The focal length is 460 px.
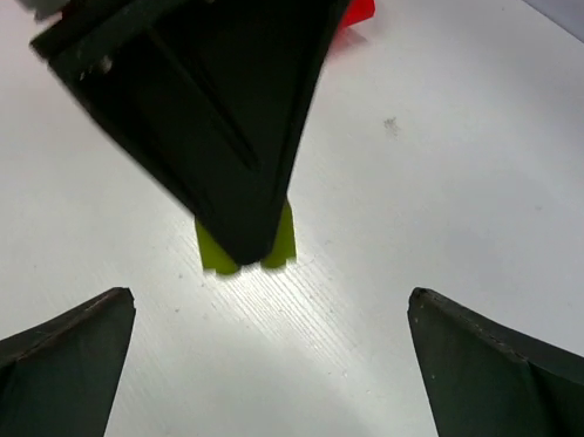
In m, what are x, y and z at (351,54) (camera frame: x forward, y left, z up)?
(0.458, -0.057, 0.160)

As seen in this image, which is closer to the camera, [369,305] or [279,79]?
[279,79]

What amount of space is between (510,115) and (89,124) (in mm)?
377

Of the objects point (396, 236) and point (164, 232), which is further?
point (396, 236)

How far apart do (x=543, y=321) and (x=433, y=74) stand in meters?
0.25

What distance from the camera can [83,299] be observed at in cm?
30.6

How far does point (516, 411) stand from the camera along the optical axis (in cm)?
8.4

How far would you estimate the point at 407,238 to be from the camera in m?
0.36

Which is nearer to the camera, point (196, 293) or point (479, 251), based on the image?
point (196, 293)

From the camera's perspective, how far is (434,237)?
0.36 metres

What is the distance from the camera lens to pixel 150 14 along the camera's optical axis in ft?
0.31

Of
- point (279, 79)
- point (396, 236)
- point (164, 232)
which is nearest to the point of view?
point (279, 79)

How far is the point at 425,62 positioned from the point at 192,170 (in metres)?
0.40

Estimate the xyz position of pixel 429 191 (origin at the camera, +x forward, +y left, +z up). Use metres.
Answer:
(0.384, -0.112, 0.022)

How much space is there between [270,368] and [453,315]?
0.671 ft

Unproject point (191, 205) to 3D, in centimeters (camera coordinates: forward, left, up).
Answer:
(13.1, 2.9, 0.4)

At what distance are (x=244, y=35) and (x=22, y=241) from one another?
0.28 m

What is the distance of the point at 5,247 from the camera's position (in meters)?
0.32

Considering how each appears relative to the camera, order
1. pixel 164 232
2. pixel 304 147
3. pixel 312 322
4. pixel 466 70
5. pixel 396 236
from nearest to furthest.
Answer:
pixel 312 322 → pixel 164 232 → pixel 396 236 → pixel 304 147 → pixel 466 70

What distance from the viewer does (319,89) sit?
1.409ft

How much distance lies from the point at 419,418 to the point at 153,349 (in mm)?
177

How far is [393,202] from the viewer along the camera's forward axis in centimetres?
37.5

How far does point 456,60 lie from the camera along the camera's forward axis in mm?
470
